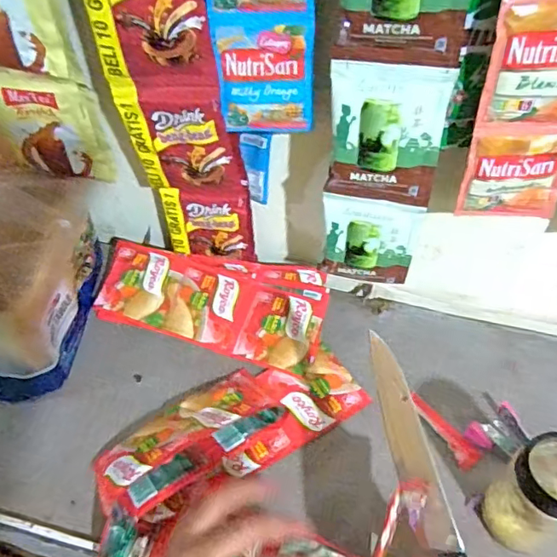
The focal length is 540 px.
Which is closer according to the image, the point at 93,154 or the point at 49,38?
the point at 49,38

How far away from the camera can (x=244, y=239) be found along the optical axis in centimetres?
55.2

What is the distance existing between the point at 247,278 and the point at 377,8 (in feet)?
0.98

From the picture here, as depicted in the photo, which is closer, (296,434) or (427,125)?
(427,125)

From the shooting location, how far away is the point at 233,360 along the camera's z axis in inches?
20.67

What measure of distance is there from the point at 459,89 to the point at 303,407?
29.4cm

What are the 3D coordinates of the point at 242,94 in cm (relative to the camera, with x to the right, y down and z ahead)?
(-2.8, -14.1, 41.2)

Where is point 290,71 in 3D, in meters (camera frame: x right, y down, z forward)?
(0.009, -0.154, 0.398)

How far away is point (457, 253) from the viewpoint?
0.53 m

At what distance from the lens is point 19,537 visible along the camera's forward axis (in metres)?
0.42

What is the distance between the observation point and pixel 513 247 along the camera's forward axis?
50.0cm

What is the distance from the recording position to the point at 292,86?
0.41 meters

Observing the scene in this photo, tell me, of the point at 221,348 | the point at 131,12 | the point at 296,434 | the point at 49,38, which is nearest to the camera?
the point at 131,12

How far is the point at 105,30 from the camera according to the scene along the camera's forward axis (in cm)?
38.3

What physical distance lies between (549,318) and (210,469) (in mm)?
369

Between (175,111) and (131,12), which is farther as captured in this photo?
(175,111)

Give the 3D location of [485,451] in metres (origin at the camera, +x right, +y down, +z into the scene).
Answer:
(0.177, 0.148, 0.459)

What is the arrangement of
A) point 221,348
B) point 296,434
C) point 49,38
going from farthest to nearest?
1. point 221,348
2. point 296,434
3. point 49,38

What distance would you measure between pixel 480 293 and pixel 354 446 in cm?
20.3

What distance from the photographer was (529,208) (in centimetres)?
43.4

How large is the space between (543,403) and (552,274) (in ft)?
0.40

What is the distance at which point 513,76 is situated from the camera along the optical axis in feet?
1.13

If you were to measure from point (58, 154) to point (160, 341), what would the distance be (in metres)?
0.20
